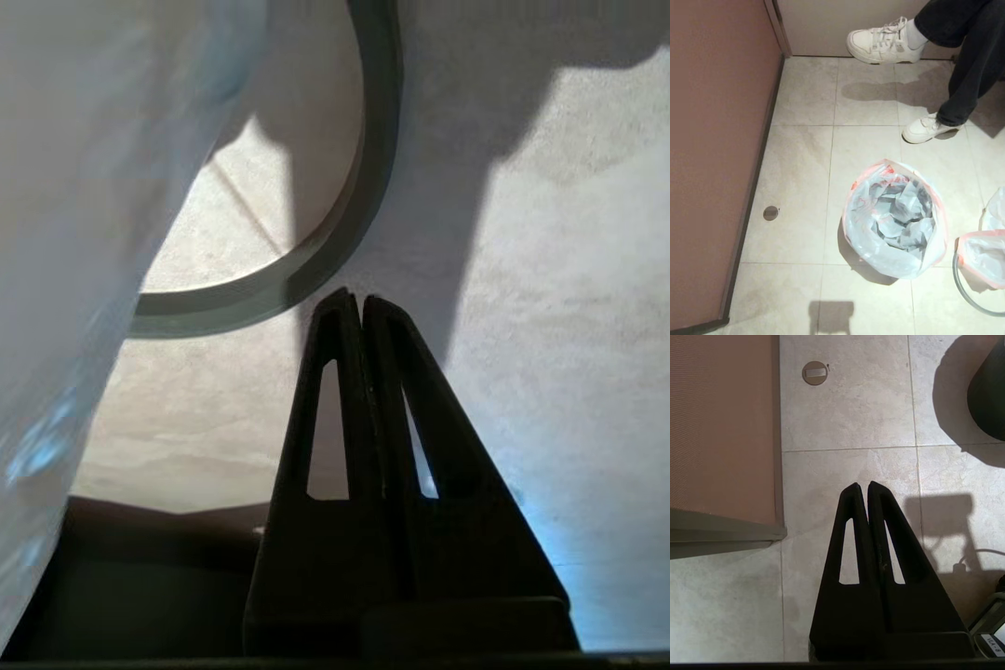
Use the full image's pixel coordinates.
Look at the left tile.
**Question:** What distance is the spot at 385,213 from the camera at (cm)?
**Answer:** Roughly 27.2 cm.

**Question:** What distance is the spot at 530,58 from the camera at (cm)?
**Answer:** Roughly 21.3 cm.

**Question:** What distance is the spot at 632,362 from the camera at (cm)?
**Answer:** Roughly 34.6 cm.

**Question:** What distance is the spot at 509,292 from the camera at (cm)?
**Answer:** Roughly 30.7 cm.

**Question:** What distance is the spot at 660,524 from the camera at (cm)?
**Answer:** Roughly 51.9 cm.

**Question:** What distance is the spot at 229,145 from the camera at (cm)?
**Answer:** Roughly 24.3 cm.

